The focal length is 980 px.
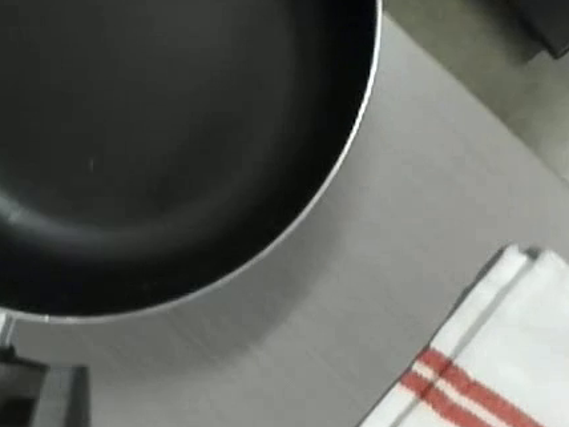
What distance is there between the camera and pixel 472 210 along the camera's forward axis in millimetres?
486

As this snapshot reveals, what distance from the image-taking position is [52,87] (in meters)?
0.48

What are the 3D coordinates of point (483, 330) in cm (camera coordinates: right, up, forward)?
(9.4, -5.7, 47.9)

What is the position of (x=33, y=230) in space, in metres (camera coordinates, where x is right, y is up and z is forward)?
(-0.126, -0.008, 0.482)

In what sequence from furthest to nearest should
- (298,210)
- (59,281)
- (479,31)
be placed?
(479,31) → (59,281) → (298,210)

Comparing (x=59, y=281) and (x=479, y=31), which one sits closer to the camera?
(x=59, y=281)

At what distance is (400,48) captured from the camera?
1.602ft

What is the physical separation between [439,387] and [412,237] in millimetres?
74

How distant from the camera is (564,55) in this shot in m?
1.48

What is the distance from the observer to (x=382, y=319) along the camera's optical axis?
0.48 m

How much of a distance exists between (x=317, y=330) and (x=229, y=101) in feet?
0.40

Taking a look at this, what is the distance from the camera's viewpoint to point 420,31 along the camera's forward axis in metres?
1.51

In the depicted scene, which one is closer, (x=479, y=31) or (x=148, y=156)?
(x=148, y=156)

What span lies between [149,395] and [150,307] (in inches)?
4.02

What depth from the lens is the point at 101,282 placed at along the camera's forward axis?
0.46 metres

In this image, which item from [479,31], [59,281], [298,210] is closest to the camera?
[298,210]

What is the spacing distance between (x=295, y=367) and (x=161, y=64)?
0.537 ft

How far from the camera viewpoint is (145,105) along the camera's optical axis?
48.1cm

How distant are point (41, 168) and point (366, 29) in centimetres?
17.8

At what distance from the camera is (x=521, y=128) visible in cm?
151.0

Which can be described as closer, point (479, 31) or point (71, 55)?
point (71, 55)

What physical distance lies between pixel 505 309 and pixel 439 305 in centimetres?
3.1

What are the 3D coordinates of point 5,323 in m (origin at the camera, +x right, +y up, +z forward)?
(-0.117, -0.046, 0.398)
